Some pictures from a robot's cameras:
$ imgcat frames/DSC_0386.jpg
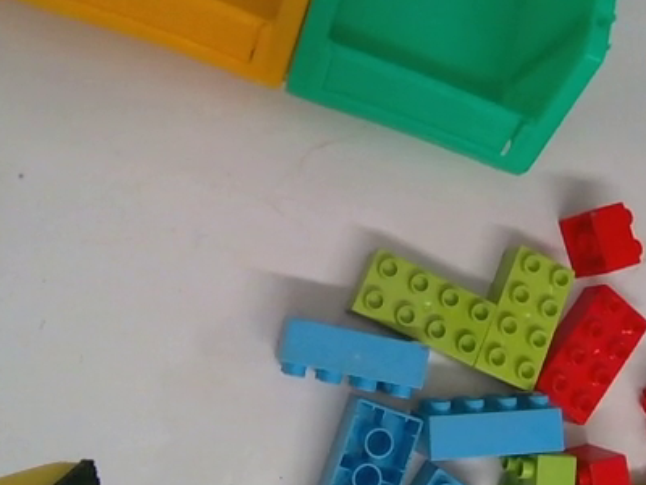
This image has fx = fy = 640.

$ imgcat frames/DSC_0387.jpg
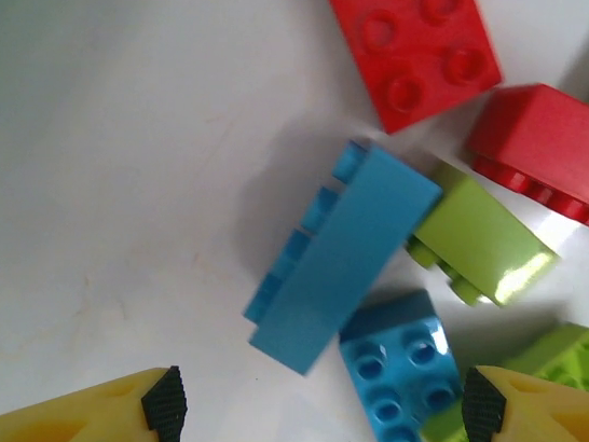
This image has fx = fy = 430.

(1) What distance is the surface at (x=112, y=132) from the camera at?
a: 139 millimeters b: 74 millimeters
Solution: a: 139 millimeters
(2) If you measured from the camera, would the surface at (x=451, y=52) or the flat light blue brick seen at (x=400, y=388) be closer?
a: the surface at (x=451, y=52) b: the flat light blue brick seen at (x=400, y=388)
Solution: a: the surface at (x=451, y=52)
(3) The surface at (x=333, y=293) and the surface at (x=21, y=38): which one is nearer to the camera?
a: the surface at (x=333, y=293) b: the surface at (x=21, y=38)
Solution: a: the surface at (x=333, y=293)
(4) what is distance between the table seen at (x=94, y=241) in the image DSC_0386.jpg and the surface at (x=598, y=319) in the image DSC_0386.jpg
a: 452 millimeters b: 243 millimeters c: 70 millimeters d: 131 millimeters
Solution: b: 243 millimeters
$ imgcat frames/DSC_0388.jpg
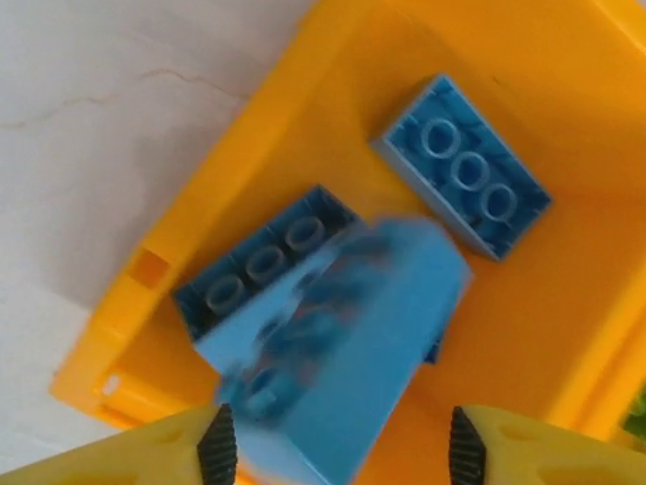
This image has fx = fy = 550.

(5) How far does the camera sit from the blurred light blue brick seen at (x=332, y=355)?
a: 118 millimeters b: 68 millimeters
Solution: a: 118 millimeters
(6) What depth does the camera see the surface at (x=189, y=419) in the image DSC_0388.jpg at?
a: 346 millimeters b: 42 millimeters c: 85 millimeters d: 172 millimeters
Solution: c: 85 millimeters
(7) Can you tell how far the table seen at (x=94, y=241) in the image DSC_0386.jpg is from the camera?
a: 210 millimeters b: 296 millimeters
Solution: b: 296 millimeters
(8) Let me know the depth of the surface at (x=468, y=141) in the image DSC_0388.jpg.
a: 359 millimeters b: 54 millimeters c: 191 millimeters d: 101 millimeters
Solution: c: 191 millimeters
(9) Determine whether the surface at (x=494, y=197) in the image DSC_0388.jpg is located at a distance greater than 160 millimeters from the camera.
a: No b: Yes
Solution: b: Yes
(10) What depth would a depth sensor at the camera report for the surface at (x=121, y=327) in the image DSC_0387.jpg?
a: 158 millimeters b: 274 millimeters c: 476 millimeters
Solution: a: 158 millimeters
